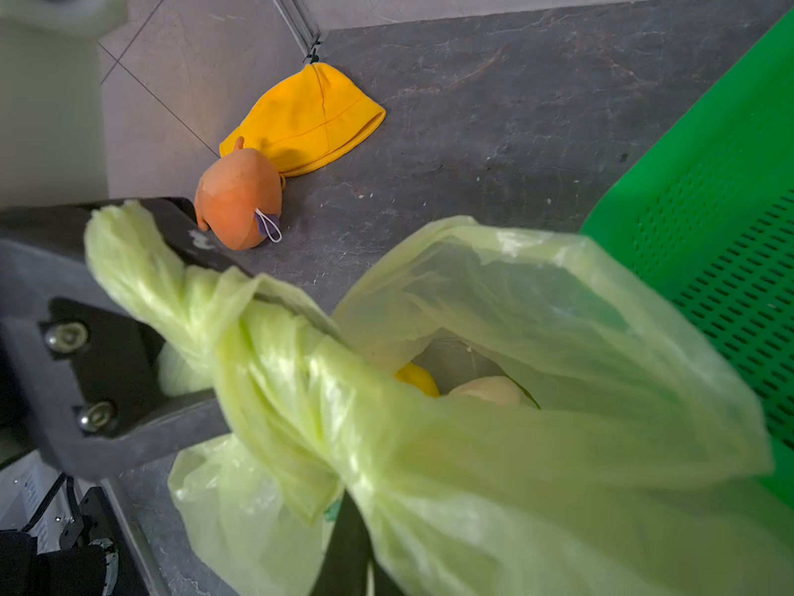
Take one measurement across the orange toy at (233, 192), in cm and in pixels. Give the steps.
True span ≈ 11.3 cm
Opposite edges: (206, 171), (279, 230)
Span in pixels = √((279 - 206)² + (230 - 171)²) = 94 px
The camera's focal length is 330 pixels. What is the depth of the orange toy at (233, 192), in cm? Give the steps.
Depth = focal length · true span / span in pixels = 330 · 11.3 / 94 = 39.7 cm
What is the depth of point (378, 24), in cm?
52.8
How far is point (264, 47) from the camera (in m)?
0.59
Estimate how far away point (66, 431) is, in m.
0.09
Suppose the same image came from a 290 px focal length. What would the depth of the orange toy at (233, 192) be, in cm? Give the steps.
Depth = focal length · true span / span in pixels = 290 · 11.3 / 94 = 34.9 cm
